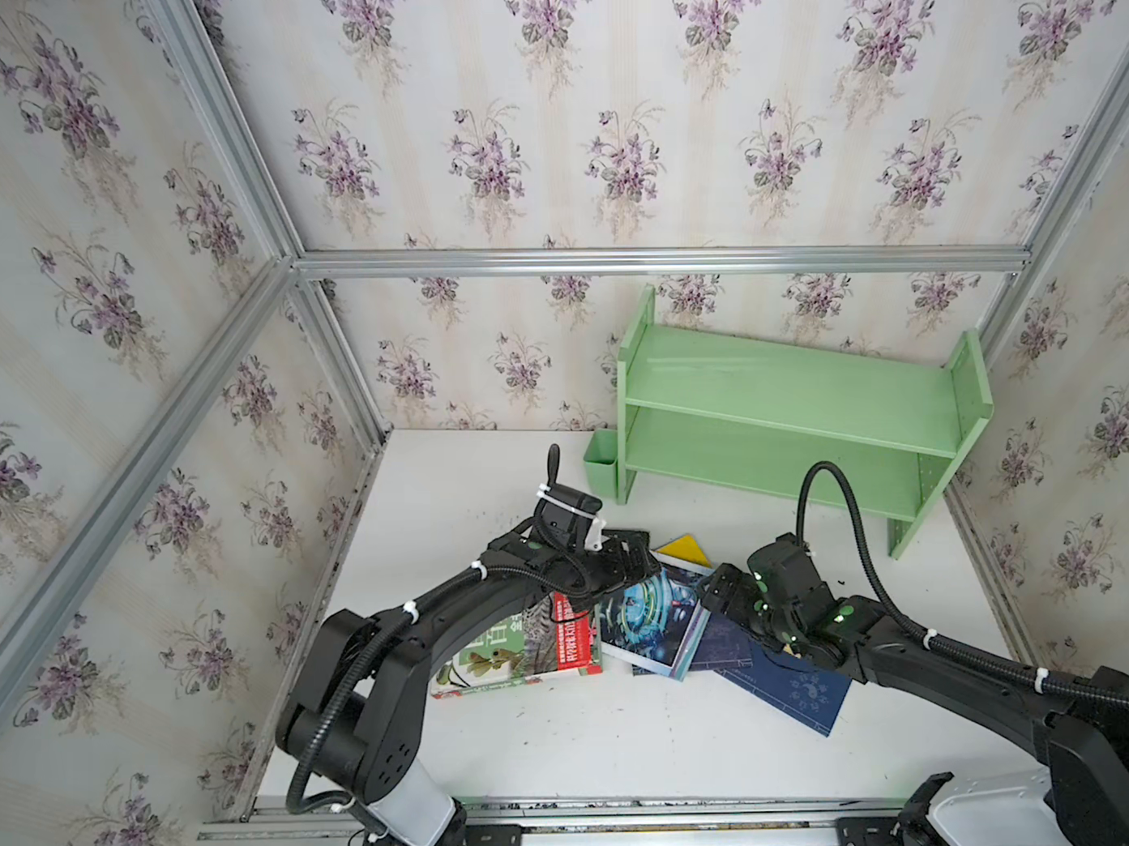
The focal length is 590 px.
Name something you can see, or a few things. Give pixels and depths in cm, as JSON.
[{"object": "aluminium frame horizontal bar", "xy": [541, 262], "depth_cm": 101.1}]
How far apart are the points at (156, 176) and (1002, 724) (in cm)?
108.7
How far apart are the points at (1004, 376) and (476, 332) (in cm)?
98.7
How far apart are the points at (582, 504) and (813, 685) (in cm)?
45.8
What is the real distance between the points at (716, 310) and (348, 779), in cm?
93.8
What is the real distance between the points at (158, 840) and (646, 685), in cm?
61.7
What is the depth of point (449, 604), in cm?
53.2
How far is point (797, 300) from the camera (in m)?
1.092
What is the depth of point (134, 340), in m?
0.684
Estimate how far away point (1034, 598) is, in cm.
101.5
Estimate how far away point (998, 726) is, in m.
0.493
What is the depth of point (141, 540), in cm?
69.3
